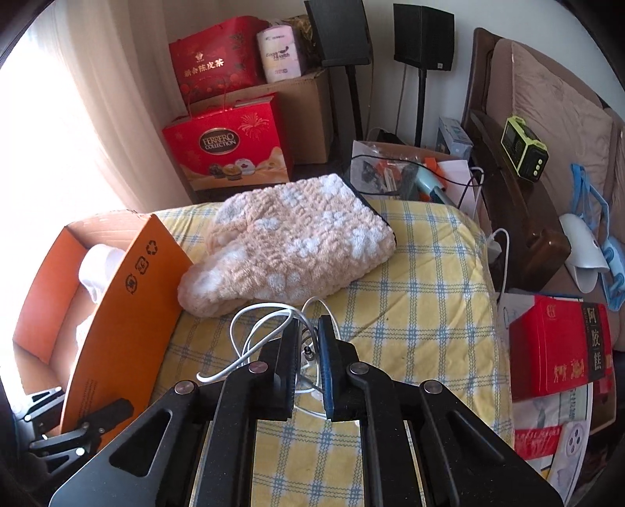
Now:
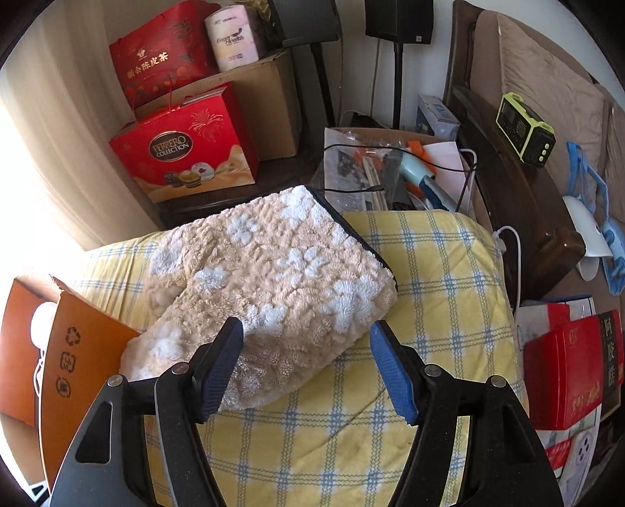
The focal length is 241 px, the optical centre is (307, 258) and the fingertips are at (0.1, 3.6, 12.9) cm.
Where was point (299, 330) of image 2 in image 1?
[329, 251]
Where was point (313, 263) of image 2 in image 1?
[339, 219]
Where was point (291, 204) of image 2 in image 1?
[326, 185]
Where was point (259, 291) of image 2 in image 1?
[302, 232]
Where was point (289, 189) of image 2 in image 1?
[325, 176]
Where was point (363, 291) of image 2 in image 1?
[372, 236]
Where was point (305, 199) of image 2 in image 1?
[337, 181]
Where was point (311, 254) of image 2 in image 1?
[338, 215]
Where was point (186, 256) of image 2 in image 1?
[249, 210]
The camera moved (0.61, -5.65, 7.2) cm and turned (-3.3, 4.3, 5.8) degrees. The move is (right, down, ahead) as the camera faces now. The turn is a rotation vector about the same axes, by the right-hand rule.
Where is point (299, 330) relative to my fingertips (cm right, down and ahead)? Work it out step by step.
In image 1: (329, 251)
Lens distortion: small
Corrected for the turn = (329, 251) rotated by (3.3, -4.3, -5.8) degrees = (309, 236)
Shift in y = 236 - 330 = -94 px
Pixels from centre = 236 - 258 = -22 px
Depth = (focal length * move down - pixels from centre * move ahead) / shift = (241 * (-5.65) - (-22) * 7.2) / (-94) = (-1361.65 - (-158.4)) / (-94) = -1203.25 / (-94) = 12.8 cm
Right of the camera ~ -0.4 cm
Down from the camera ~ 4.0 cm
Offset = (right, down, depth) - fingertips = (-0.4, 4.0, 12.8) - (0.1, 3.6, 12.9) = (-0.5, 0.4, -0.1) cm
If I closed now, would that point be between the fingertips? yes
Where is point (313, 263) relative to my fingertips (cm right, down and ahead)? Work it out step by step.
In image 1: (339, 219)
Lens distortion: small
Corrected for the turn = (339, 219) rotated by (3.3, -4.3, -5.8) degrees = (316, 203)
Shift in y = 203 - 263 = -60 px
Pixels from centre = 203 - 258 = -55 px
Depth = (focal length * move down - pixels from centre * move ahead) / shift = (241 * (-5.65) - (-55) * 7.2) / (-60) = (-1361.65 - (-396)) / (-60) = -965.65 / (-60) = 16.1 cm
Right of the camera = (x - centre x) * depth / focal length = (313 - 307) * 16.1 / 241 = 0.4 cm
Down from the camera = (y - centre y) * depth / focal length = (263 - 258) * 16.1 / 241 = 0.3 cm
Offset = (right, down, depth) - fingertips = (0.4, 0.3, 16.1) - (0.1, 3.6, 12.9) = (0.3, -3.3, 3.2) cm
If I closed now, would that point be between the fingertips? no
